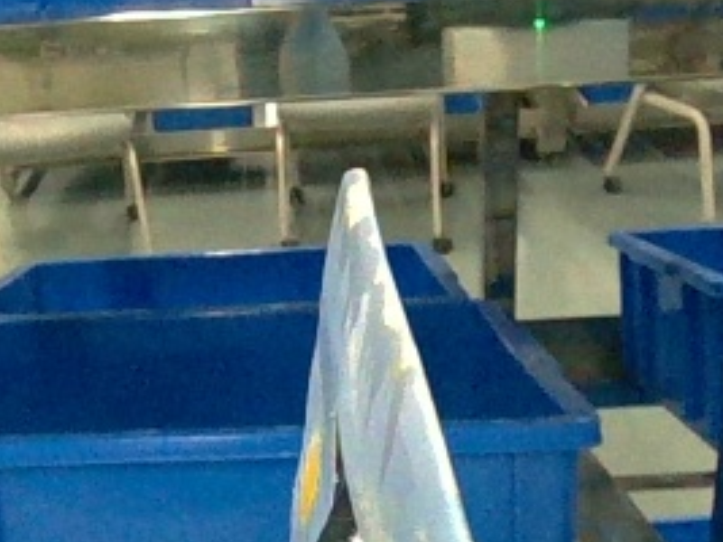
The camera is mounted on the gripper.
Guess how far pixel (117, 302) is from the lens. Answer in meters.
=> 1.237
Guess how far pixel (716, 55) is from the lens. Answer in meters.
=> 0.441
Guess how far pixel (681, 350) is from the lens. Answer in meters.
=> 1.099
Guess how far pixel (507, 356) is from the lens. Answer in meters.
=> 0.759
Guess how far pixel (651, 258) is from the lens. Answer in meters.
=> 1.133
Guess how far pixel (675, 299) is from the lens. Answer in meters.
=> 1.100
